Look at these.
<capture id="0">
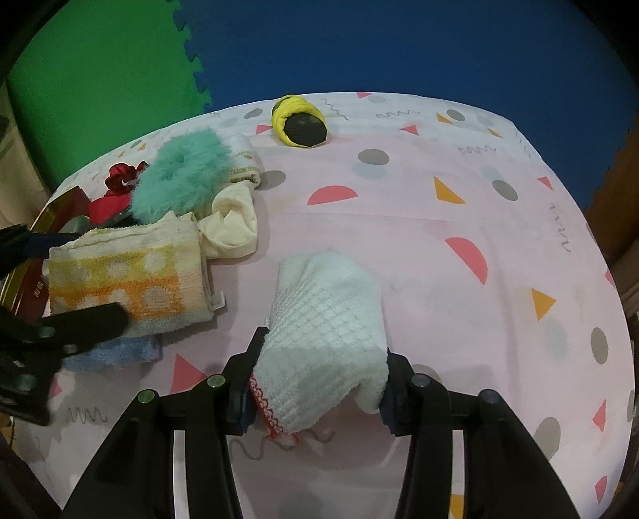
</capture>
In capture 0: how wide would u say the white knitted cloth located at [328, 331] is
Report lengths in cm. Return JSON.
{"value_cm": 4.9}
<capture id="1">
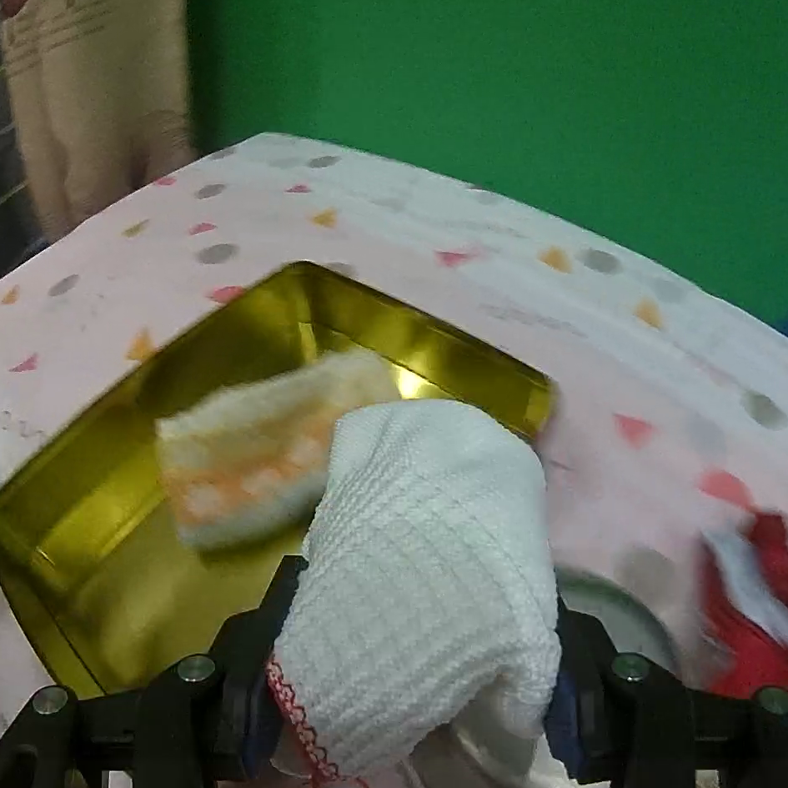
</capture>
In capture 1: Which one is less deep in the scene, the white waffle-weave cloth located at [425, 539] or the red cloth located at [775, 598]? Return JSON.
{"value": "white waffle-weave cloth"}
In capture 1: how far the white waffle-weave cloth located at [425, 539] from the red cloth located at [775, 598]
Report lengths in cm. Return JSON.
{"value_cm": 18.1}
